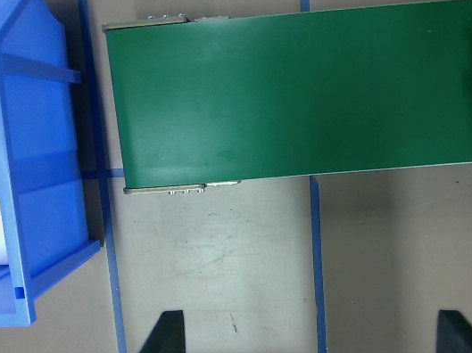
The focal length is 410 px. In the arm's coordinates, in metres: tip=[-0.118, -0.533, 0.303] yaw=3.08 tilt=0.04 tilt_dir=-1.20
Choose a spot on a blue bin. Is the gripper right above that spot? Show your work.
Blue bin: pixel (39, 194)
Where the gripper would land: (300, 199)
Gap right in the image ≈ -0.242 m
Gap up in the image ≈ 0.022 m
Image right, in the arm's axes = (cos(yaw), sin(yaw)) = (cos(3.08), sin(3.08)) = (-0.998, 0.062)
Image up, in the arm's axes = (-sin(yaw), cos(yaw)) = (-0.062, -0.998)
Move = gap right × image right + gap up × image up = -0.242 × (-0.998, 0.062) + 0.022 × (-0.062, -0.998) = (0.240, -0.037) m
New position = tip + move = (-0.118, -0.533) + (0.240, -0.037) = (0.122, -0.570) m
Distance to move = √(0.240² + (-0.037)²) = 0.243 m
Lined up (within 0.02 m)? 0.243 ≥ 0.02, so no
